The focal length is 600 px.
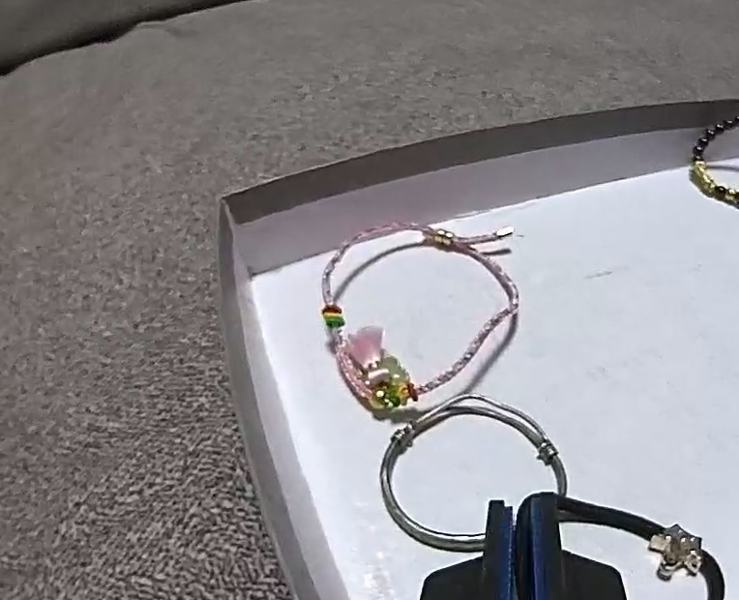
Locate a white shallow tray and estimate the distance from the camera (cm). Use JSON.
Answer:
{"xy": [274, 410], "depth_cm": 16.7}

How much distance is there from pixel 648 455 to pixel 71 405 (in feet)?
0.629

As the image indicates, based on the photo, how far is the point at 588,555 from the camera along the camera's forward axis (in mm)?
127

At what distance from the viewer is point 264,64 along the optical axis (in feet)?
1.372

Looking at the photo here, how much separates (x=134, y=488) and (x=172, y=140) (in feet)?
0.770

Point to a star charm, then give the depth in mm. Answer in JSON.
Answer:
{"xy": [675, 546], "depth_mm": 120}

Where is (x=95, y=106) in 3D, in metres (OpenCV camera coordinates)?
(-0.220, -0.151, 0.414)

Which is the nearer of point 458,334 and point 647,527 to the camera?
point 647,527

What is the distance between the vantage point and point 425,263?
8.59 inches

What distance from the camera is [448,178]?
228 mm

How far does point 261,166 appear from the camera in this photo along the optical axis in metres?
0.298

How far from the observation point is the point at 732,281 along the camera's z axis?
19.4 centimetres

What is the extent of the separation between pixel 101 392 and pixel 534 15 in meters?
0.452

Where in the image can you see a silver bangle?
[472, 478]

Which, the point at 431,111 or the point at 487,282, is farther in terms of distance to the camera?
the point at 431,111

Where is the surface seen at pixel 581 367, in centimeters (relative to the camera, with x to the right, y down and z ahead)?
(6.5, 2.0, 17.3)

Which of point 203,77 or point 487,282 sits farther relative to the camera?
point 203,77

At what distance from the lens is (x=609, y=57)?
383mm

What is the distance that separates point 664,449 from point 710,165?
0.576ft

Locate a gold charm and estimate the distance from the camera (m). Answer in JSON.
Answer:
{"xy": [703, 176], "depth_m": 0.241}

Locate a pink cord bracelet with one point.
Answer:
(419,314)

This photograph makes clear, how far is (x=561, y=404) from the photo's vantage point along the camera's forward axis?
16.4cm
